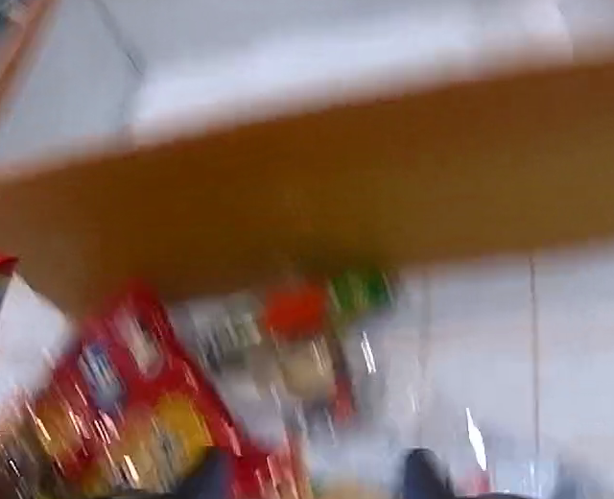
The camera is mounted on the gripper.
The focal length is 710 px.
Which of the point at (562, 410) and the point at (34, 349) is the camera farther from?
point at (34, 349)
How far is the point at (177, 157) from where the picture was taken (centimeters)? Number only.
26.9
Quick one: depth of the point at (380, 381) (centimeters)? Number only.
30.3
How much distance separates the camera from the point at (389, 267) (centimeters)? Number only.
32.1
